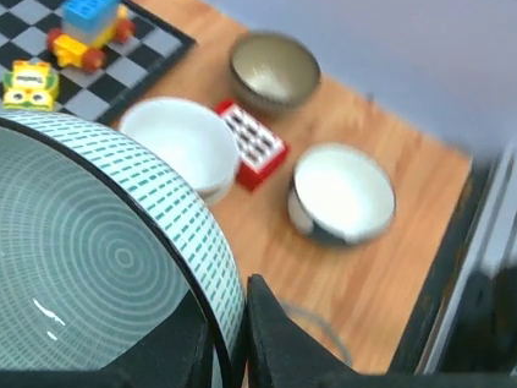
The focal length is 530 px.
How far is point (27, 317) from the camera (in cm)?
17.0
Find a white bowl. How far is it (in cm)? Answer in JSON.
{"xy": [175, 126], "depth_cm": 54.2}
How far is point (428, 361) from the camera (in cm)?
53.5
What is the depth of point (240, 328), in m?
0.113
